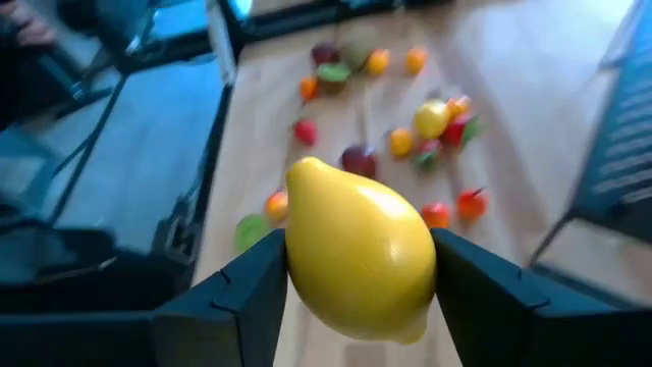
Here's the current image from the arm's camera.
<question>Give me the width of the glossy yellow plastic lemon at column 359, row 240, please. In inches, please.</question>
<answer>1.6 inches.</answer>
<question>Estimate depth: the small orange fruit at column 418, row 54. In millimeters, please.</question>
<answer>481 millimeters.</answer>
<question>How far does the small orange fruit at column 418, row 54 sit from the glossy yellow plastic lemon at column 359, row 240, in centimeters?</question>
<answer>46.0 centimeters.</answer>
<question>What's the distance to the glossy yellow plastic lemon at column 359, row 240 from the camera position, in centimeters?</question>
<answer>8.6 centimeters.</answer>
